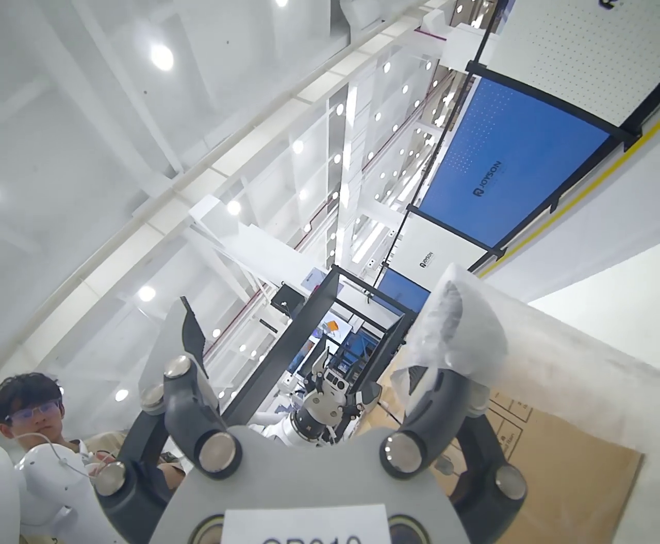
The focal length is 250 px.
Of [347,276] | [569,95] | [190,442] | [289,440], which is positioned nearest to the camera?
[190,442]

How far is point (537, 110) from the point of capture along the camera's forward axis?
159.4 centimetres

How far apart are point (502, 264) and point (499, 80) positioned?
5.469 ft

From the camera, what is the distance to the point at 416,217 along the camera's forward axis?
300.8cm

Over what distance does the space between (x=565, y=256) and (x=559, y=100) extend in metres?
1.031

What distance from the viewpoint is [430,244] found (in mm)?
3187

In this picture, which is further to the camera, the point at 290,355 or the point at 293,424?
the point at 290,355

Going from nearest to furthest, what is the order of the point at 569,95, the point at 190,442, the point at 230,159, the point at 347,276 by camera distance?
1. the point at 190,442
2. the point at 347,276
3. the point at 569,95
4. the point at 230,159

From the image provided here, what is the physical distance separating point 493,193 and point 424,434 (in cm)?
277.1

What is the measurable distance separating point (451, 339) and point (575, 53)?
7.505ft

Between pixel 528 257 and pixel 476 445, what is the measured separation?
8.567ft

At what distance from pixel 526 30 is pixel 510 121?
0.574 meters

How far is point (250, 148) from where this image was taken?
3985 mm

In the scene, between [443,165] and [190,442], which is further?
[443,165]

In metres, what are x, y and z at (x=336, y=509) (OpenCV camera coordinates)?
(0.003, 0.049, 0.050)

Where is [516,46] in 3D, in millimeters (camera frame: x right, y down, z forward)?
(1208, -1426, 1403)

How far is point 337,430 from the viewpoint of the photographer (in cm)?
42.4

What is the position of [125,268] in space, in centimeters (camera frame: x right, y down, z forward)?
(-274.2, -5.3, 338.3)

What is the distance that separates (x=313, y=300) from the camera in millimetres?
970

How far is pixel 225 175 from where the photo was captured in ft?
12.637

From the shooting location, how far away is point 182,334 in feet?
0.301

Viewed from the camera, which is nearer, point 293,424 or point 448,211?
point 293,424

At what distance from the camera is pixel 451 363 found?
75 mm
